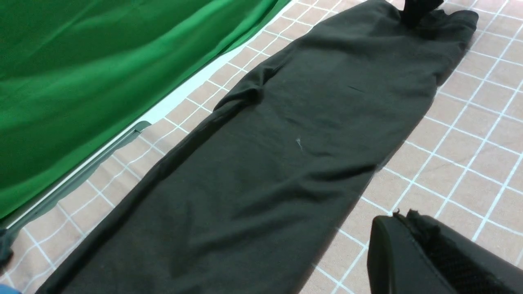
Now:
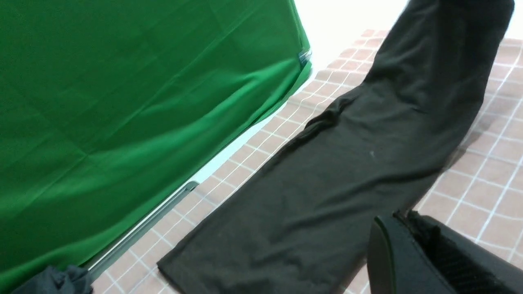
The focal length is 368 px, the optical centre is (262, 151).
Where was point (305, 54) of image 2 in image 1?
out of view
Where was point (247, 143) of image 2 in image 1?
[214, 78]
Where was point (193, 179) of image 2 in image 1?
[143, 118]
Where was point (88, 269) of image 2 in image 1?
[7, 227]
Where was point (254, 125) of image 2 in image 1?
[222, 55]
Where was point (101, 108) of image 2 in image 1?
[11, 16]
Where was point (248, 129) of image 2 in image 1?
[214, 60]
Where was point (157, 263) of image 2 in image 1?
[95, 225]
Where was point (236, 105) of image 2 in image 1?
[201, 27]
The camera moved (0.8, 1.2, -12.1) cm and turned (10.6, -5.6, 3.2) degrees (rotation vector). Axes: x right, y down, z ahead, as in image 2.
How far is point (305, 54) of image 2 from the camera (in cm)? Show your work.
Match in image 1: out of view, so can't triangulate
Estimated depth ≈ 86.3 cm
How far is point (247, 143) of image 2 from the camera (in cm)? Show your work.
Match in image 1: (214, 78)
Lens distortion: small
Corrected for the turn = (214, 78) rotated by (-10.6, 5.6, -3.2) degrees = (249, 149)
Disparity in y = 149 - 143 = 6 px, too small to triangulate
Estimated depth ≈ 74.4 cm
